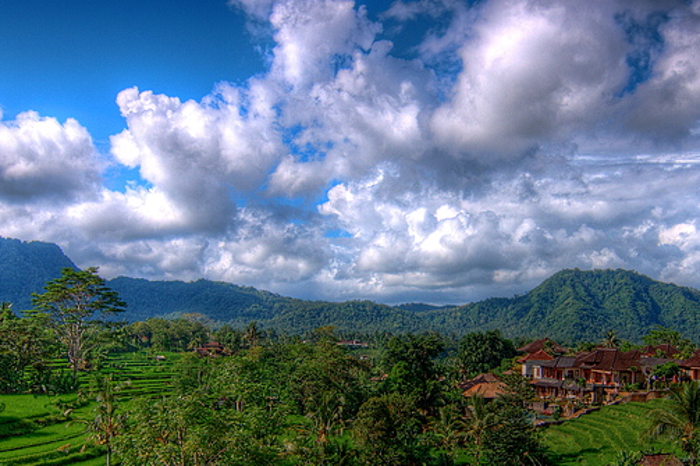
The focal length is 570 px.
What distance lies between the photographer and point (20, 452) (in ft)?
126

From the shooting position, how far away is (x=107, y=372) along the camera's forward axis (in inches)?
2732

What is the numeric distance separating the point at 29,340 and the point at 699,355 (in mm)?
77174

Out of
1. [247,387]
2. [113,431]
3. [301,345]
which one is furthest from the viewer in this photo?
[301,345]

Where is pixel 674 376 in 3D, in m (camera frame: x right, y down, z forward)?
(38.09, 17.16, 61.99)

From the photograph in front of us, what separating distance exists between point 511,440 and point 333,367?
19320 mm

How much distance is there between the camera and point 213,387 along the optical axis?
2508cm

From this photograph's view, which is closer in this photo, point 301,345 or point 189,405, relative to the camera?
point 189,405

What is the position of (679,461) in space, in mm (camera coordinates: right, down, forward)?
(20480, 14296, 32097)

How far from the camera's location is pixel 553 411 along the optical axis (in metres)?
56.8

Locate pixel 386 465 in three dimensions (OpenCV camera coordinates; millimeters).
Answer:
(2612, 16397, 37332)

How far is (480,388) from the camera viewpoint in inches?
2452

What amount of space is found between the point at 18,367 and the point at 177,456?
163ft

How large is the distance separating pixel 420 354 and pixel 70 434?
35700 mm

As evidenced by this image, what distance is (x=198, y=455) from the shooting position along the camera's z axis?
17.8 meters

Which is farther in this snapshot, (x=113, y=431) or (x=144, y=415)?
(x=113, y=431)

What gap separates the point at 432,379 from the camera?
202ft

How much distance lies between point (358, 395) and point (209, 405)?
31611 millimetres

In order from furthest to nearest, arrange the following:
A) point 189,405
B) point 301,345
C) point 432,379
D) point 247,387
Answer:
point 301,345, point 432,379, point 247,387, point 189,405

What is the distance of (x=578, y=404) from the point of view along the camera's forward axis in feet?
189

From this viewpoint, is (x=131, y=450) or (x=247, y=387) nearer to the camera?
(x=131, y=450)

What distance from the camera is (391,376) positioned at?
190 ft

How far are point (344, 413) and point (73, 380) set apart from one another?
31.6 metres
